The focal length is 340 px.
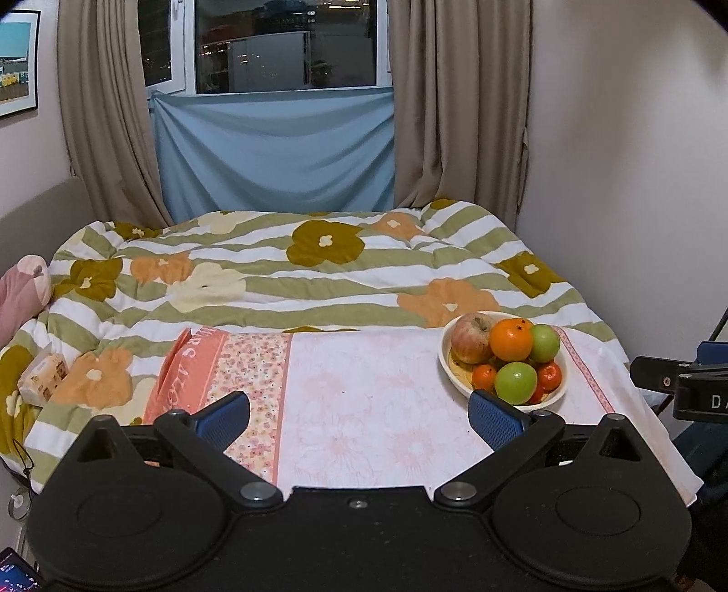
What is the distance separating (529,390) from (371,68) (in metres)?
1.556

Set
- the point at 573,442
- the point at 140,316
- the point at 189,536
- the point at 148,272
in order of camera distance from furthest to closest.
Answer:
the point at 148,272 > the point at 140,316 > the point at 573,442 > the point at 189,536

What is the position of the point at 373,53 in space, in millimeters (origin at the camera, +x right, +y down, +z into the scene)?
(69, -1229, 1235)

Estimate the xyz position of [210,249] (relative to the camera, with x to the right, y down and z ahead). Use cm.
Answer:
(-52.4, -24.0, 111.0)

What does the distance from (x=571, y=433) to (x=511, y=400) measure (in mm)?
310

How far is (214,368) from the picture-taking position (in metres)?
0.459

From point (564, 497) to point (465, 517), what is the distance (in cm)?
2.2

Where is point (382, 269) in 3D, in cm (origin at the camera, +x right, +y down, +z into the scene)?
(7.0, -14.0, 99.7)

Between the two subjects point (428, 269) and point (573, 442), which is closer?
point (573, 442)

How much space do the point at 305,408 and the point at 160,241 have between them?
1176 mm

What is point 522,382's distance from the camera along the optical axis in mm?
365

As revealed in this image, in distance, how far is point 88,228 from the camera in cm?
99.2

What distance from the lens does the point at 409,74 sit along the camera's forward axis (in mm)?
1086

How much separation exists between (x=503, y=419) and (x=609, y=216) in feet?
3.996

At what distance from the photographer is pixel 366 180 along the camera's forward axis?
1567 mm

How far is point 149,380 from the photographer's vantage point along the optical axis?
0.682m

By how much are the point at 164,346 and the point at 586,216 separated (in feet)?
4.814

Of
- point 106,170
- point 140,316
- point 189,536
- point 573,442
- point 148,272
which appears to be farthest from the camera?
point 106,170

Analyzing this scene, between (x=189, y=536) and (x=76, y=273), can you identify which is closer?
(x=189, y=536)

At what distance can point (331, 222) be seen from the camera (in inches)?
46.55

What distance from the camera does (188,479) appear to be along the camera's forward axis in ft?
0.197

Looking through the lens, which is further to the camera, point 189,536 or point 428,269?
point 428,269

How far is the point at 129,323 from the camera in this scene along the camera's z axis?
2.742ft
